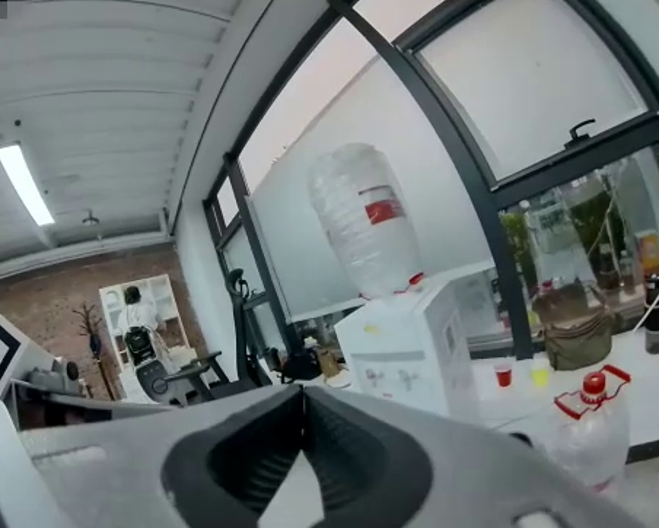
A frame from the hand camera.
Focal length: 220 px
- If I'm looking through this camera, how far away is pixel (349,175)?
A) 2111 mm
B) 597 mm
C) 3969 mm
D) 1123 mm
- B
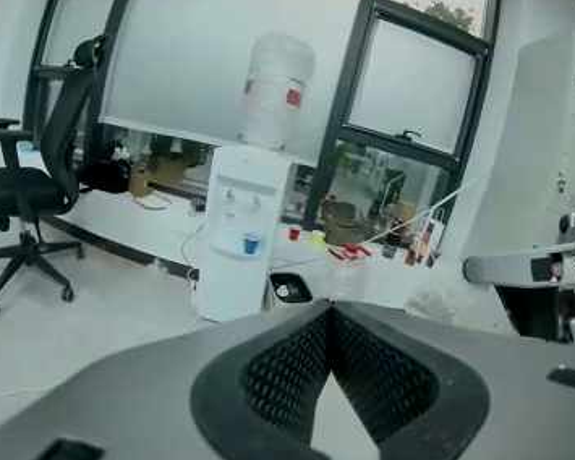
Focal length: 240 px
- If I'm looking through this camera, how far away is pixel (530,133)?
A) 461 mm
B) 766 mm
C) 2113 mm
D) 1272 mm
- B
